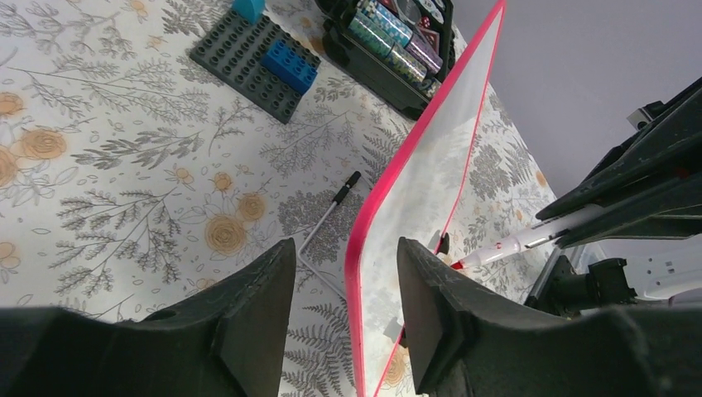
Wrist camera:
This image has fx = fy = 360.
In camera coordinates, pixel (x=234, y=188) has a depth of 36.8 cm.
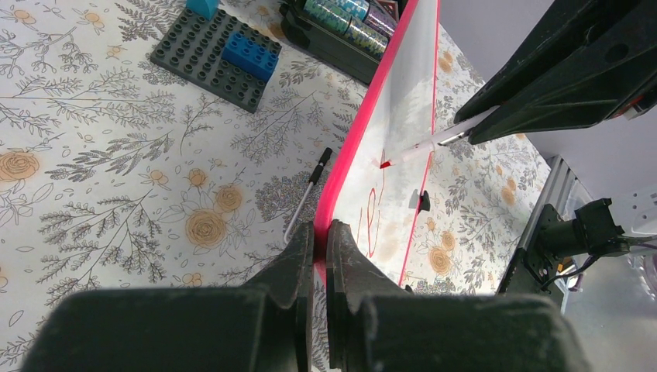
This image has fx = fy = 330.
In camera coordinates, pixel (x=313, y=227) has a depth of 13.2 cm.
